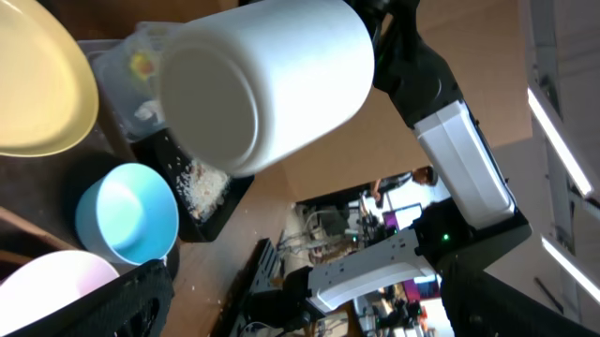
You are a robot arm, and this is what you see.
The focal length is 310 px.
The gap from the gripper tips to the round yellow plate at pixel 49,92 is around 0.38m.
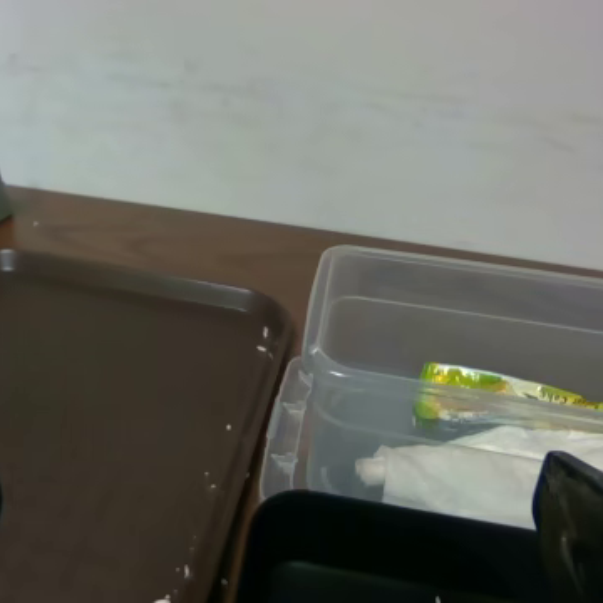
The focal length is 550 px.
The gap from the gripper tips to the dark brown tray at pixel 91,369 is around 0.30m.
